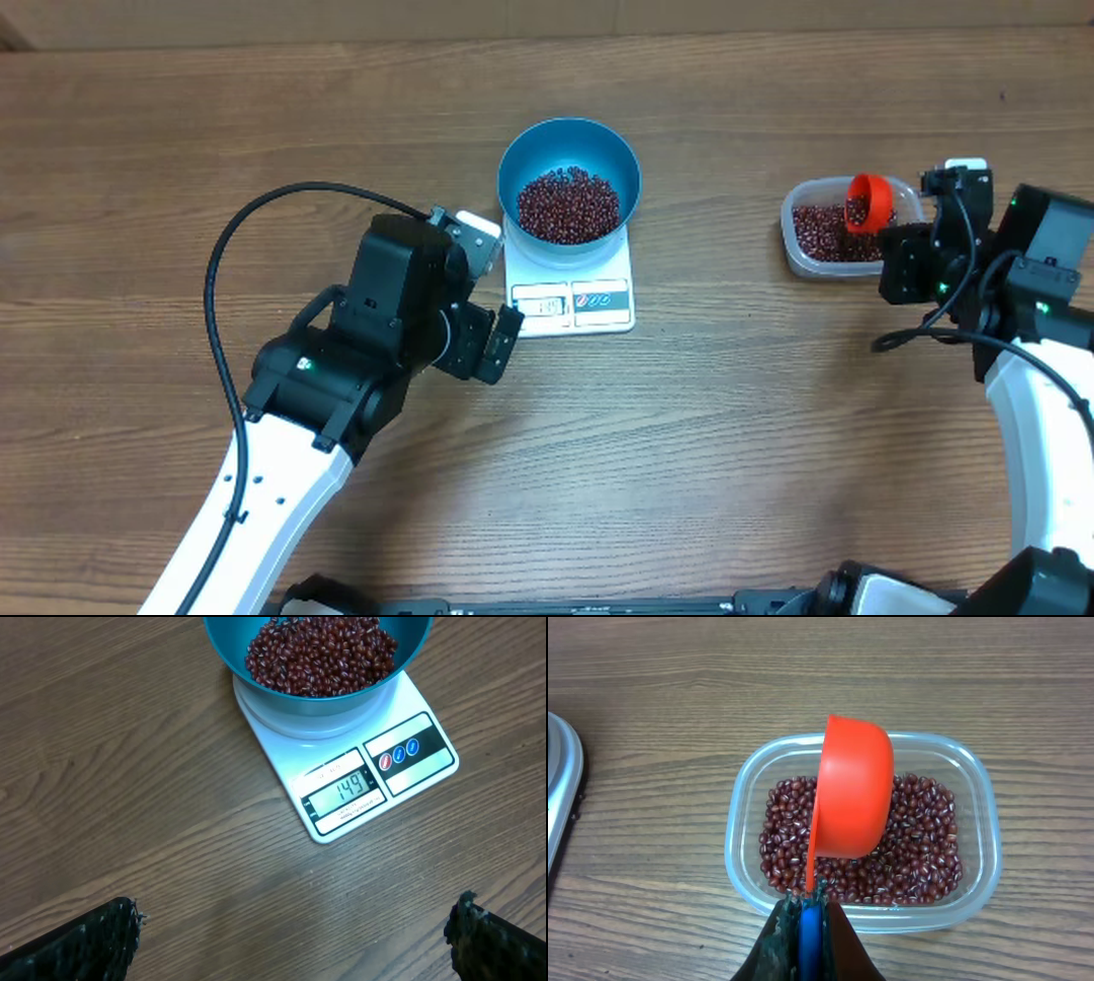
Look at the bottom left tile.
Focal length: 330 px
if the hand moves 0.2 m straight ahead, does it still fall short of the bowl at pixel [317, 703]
no

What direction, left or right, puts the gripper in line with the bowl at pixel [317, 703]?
Looks like right.

